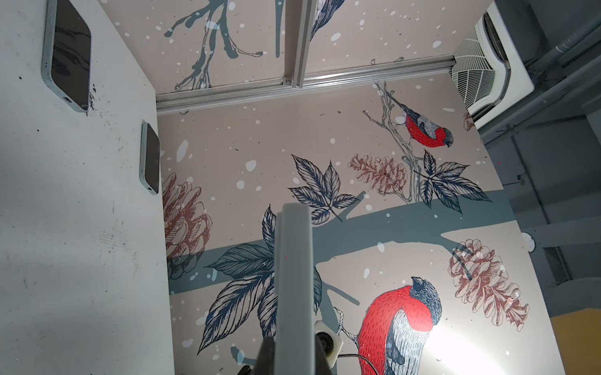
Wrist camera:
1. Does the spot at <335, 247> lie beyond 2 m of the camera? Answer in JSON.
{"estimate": false}
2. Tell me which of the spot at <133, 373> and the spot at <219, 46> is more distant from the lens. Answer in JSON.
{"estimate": "spot at <219, 46>"}
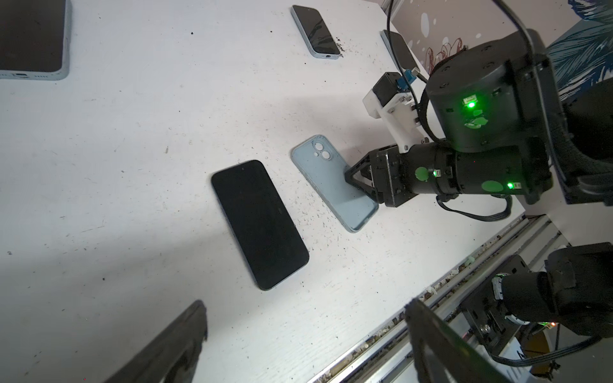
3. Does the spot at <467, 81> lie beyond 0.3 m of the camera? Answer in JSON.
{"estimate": false}
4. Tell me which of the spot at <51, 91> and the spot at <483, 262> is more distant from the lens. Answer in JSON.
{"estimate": "spot at <483, 262>"}
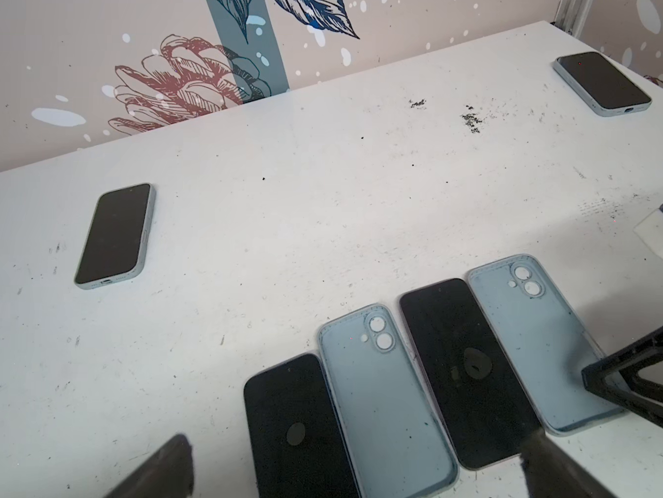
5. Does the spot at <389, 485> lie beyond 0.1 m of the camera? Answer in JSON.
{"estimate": true}
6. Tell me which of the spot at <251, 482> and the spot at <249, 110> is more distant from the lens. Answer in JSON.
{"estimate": "spot at <249, 110>"}
